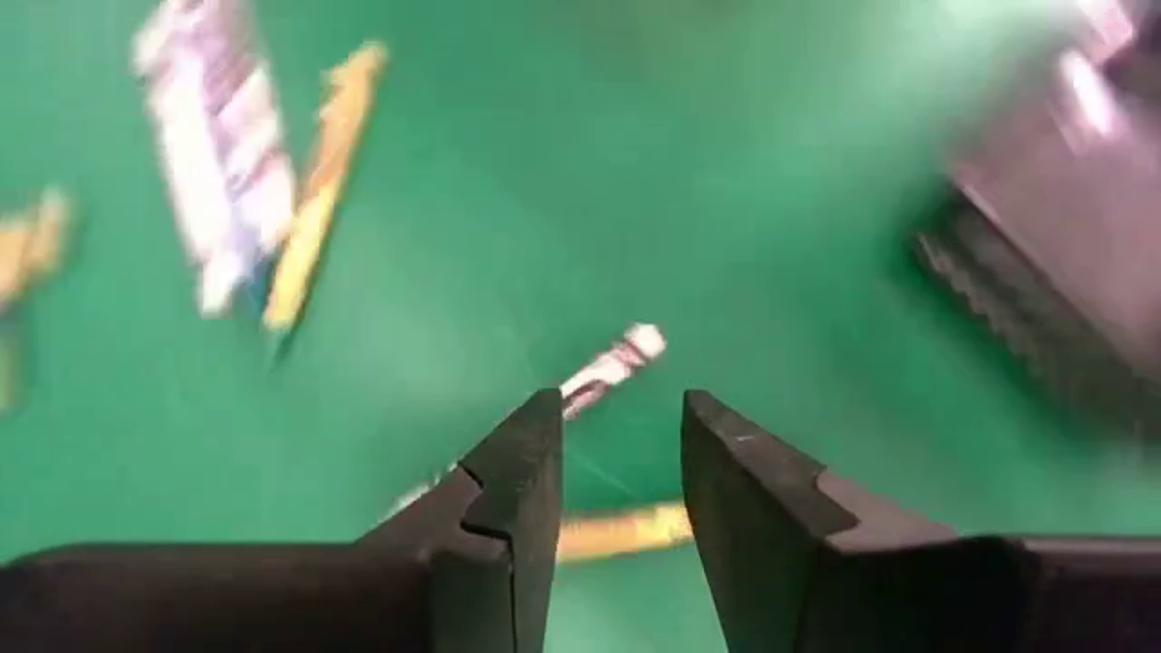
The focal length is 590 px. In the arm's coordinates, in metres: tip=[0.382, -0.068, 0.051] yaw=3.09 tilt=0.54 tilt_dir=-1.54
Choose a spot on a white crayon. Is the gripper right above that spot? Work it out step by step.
White crayon: at (610, 363)
Going straight down, the gripper lands at: (625, 424)
Offset right in the picture ≈ -0.004 m
Offset up in the picture ≈ 0.016 m
Picture right, in the arm's axes = (cos(yaw), sin(yaw)) = (cos(3.09), sin(3.09)) = (-0.999, 0.052)
Picture up, in the arm's axes = (-sin(yaw), cos(yaw)) = (-0.052, -0.999)
Move = offset right * picture right + offset up * picture up = -0.004 * (-0.999, 0.052) + 0.016 * (-0.052, -0.999) = (0.003, -0.016) m
Goal = tip + move = (0.382, -0.068) + (0.003, -0.016) = (0.385, -0.084) m
Distance to move = sqrt(0.003^2 + (-0.016)^2) = 0.016 m
Lined up (within 0.02 m)? 0.016 < 0.02, so yes
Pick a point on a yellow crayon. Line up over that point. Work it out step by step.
Yellow crayon: at (617, 532)
Going straight down, the gripper lands at: (625, 424)
Offset right in the picture ≈ -0.002 m
Offset up in the picture ≈ -0.029 m
Picture right, in the arm's axes = (cos(yaw), sin(yaw)) = (cos(3.09), sin(3.09)) = (-0.999, 0.052)
Picture up, in the arm's axes = (-sin(yaw), cos(yaw)) = (-0.052, -0.999)
Move = offset right * picture right + offset up * picture up = -0.002 * (-0.999, 0.052) + (-0.029) * (-0.052, -0.999) = (0.004, 0.029) m
Goal = tip + move = (0.382, -0.068) + (0.004, 0.029) = (0.386, -0.039) m
Distance to move = sqrt(0.004^2 + 0.029^2) = 0.029 m
Lined up before moving (within 0.02 m)? 0.029 >= 0.02, so no
